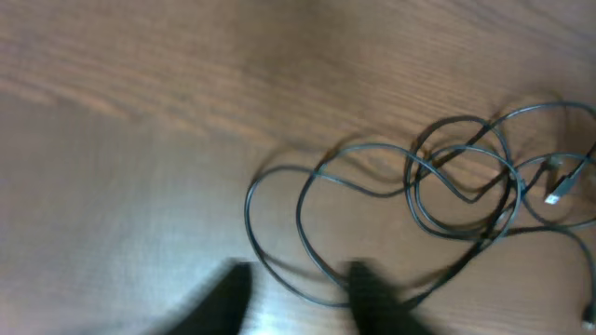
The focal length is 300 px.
Prompt: Estimate the distance from the camera to the spot at pixel (x=56, y=272).
Response: 26.7 cm

Prompt: How far away does the spot at pixel (x=565, y=147) sit from the point where this was shot?
Response: 38.3 cm

Prompt: Estimate the distance from the camera to the spot at pixel (x=401, y=194).
Response: 33.7 cm

